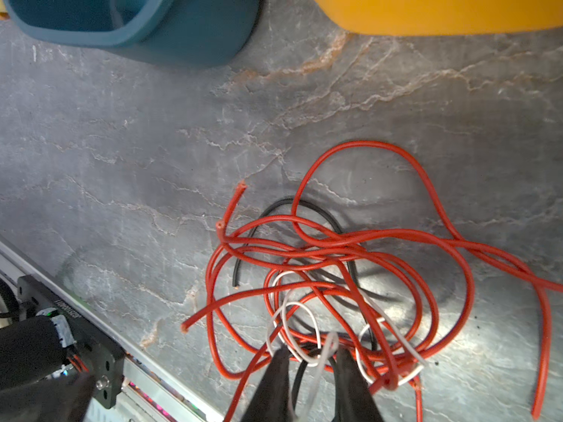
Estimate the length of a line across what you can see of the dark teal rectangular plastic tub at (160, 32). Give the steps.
Real span ≈ 12.8 cm
Opposite edges: (25, 33), (250, 33)
Span in pixels = 250 − 25 = 225 px
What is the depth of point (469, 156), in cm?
12.4
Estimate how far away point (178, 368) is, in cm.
23.1
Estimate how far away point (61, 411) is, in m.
0.07
